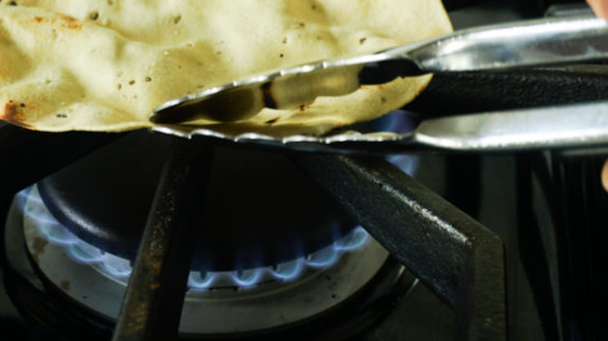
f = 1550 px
What is the length of the burner cap at (230, 214) at its widest or tallest, whichever is longer? Answer: 4.1 in
I'd like to know the distance between the roasted flatbread at (203, 15) and the burner cap at (230, 214). Answer: 3.1 in
Please estimate the real-world length of the burner opening at (230, 244), taking its longest visible dimension. Answer: 4.8 in
